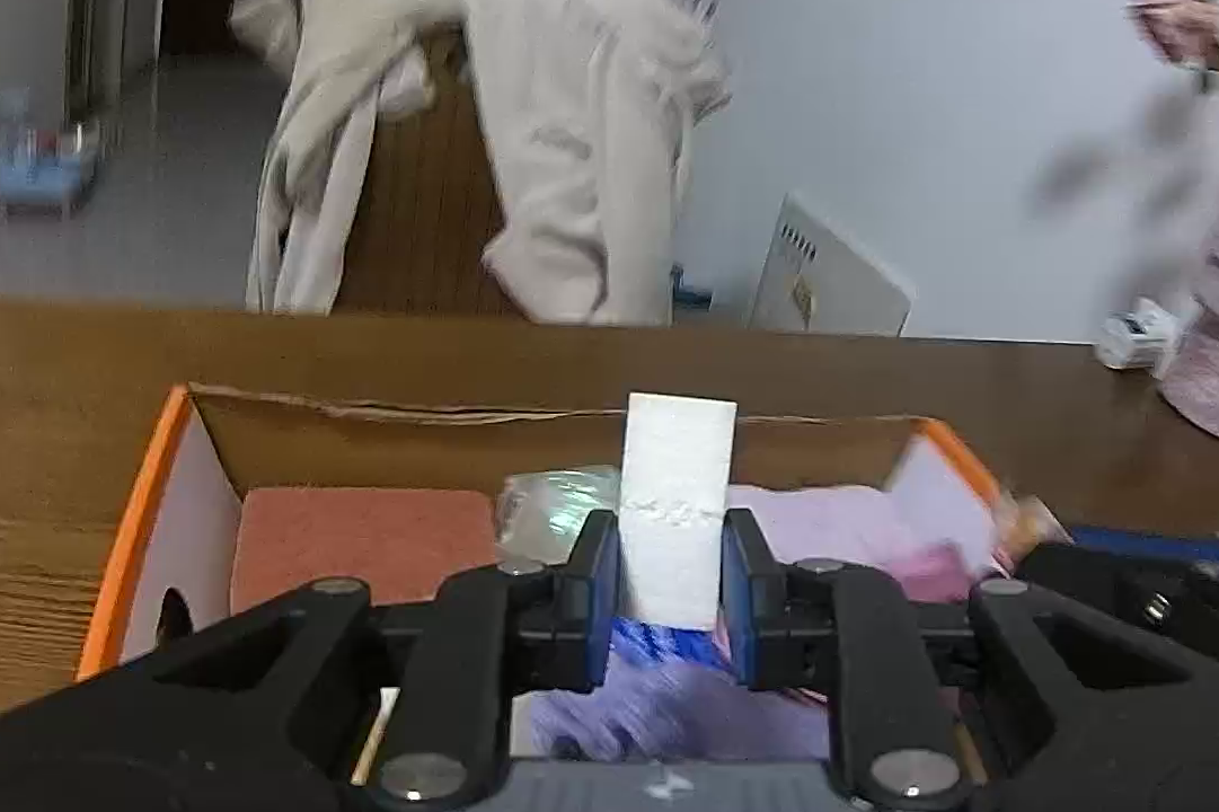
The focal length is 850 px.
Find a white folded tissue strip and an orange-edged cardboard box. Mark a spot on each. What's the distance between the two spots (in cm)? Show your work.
White folded tissue strip: at (677, 484), depth ~ 15.0 cm
Orange-edged cardboard box: at (134, 529), depth ~ 20.6 cm
Offset in the image plane ~ 16.2 cm
Depth offset = 20.6 - 15.0 = 5.6 cm
Distance = sqrt(offset in the image plane**2 + depth offset**2) = sqrt(16.2**2 + 5.6**2) = 17.1 cm
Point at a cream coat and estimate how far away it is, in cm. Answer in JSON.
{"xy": [553, 135], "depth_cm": 96.4}
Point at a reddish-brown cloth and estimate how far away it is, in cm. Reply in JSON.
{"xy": [359, 541], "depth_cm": 28.0}
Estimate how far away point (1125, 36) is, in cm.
81.1
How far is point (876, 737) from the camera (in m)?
0.07
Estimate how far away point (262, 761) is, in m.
0.06
